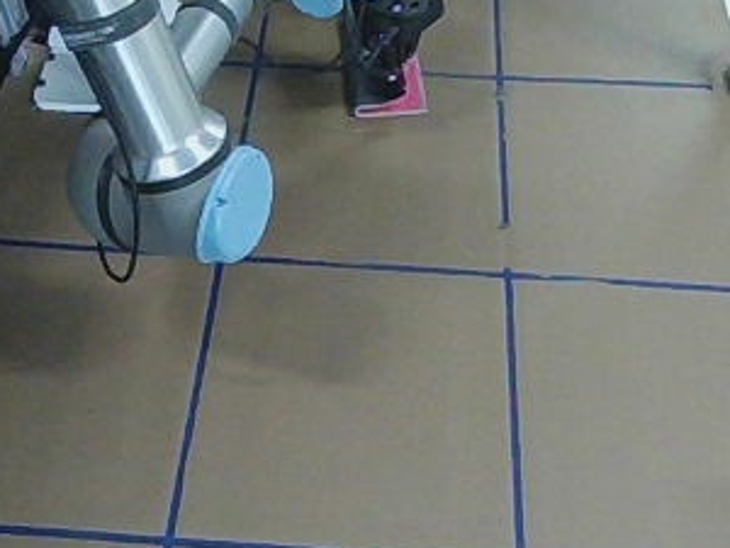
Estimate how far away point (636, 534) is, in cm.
102.8
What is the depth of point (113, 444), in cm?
108.8
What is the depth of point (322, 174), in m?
1.344
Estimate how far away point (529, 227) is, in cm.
128.3
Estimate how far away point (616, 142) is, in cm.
138.9
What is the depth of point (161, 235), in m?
0.883
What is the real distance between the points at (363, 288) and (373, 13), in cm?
37.8
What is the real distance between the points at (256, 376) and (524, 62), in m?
0.720
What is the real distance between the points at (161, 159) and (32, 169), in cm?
60.0
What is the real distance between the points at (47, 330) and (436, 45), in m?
0.785
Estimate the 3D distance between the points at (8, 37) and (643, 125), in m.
1.012
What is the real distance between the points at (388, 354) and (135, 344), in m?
0.328
